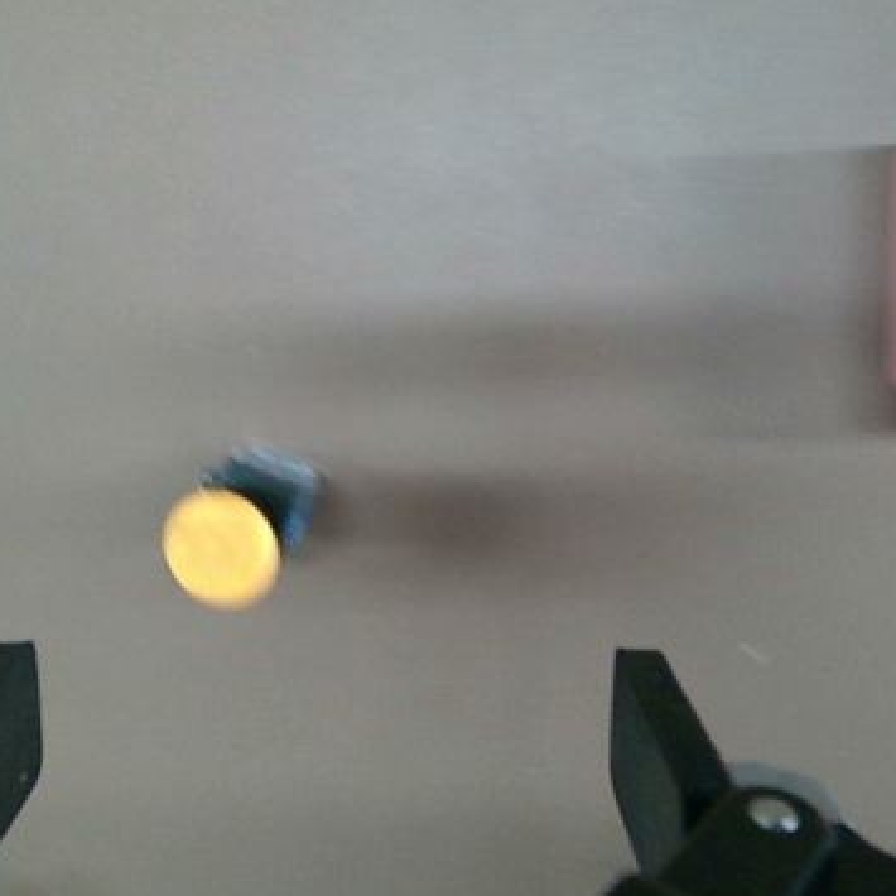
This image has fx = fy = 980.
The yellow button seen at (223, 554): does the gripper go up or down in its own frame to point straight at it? In the end effector's frame, the vertical direction toward the yellow button seen at (223, 554) is down.
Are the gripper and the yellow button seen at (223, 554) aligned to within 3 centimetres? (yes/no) No.
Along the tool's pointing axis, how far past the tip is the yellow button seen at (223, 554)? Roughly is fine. The yellow button seen at (223, 554) is 16 centimetres ahead.
